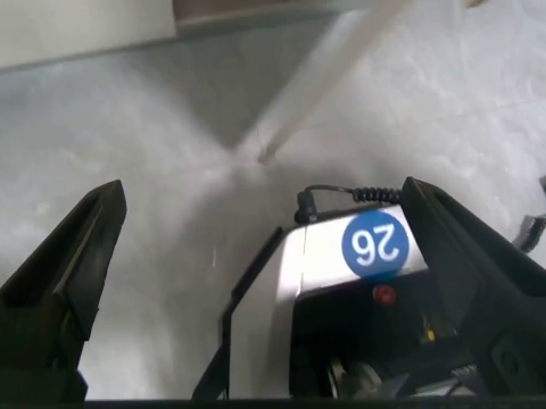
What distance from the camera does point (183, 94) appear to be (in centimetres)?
74.0

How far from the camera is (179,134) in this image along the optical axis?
0.74 metres

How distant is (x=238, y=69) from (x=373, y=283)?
0.48 metres

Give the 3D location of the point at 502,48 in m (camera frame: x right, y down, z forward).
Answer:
(0.504, -0.346, 0.871)

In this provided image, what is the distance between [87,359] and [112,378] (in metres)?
0.06

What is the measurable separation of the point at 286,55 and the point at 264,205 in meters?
0.30

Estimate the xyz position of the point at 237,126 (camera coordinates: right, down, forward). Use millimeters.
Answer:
(-75, -160, 765)

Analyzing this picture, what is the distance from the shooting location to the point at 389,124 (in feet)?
2.73

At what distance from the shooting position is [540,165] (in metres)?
0.88

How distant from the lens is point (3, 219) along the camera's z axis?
2.191ft

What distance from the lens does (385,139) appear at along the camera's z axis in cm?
82.5

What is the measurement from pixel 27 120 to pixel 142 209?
28.2cm

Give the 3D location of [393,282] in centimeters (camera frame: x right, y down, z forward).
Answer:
(16.1, 10.6, 51.9)

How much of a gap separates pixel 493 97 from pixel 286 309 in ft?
2.33

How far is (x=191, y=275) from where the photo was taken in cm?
73.2

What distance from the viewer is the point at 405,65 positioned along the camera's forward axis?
842 mm

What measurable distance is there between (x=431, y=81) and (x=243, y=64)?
1.374 feet

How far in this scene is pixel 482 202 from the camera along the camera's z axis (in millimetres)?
850
